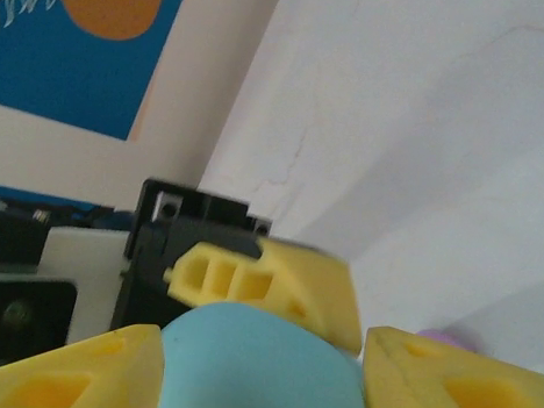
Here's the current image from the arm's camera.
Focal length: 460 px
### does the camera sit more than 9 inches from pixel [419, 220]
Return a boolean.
true

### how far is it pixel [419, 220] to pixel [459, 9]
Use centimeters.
23.0 centimeters

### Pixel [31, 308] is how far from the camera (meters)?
0.137 meters

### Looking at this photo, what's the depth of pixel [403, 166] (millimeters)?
500 millimeters

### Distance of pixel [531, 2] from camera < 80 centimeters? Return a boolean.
true

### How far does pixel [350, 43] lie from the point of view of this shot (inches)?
23.4 inches

